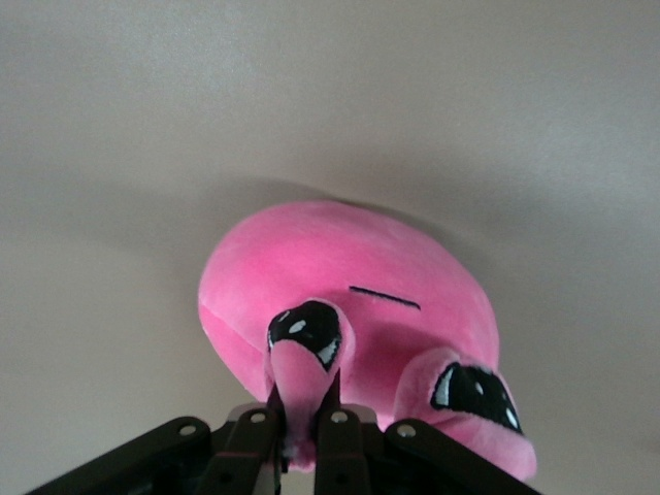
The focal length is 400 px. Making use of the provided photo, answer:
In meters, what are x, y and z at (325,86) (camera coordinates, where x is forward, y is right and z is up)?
(0.277, -0.005, 0.115)

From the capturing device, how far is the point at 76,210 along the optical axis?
0.305m

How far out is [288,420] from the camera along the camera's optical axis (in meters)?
0.131

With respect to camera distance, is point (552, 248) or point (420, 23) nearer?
point (420, 23)

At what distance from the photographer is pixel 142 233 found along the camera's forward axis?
0.311 metres

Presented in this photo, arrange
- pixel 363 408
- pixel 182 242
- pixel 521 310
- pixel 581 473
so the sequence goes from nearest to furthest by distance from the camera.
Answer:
pixel 363 408, pixel 182 242, pixel 521 310, pixel 581 473

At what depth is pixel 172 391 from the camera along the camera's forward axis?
14.27 inches

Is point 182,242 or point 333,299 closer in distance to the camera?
point 333,299

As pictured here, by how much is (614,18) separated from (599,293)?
0.674ft

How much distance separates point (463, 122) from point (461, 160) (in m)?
0.027

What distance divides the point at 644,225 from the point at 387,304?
0.826ft

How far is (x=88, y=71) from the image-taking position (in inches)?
10.72

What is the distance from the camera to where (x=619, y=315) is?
0.340 meters

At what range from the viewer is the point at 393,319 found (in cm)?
19.3

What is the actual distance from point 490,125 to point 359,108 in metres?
0.095

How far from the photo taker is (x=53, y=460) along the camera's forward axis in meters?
0.389

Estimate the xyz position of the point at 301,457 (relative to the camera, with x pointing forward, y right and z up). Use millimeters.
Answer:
(123, -10, -63)

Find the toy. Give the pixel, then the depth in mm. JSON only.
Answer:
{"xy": [351, 279], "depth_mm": 205}
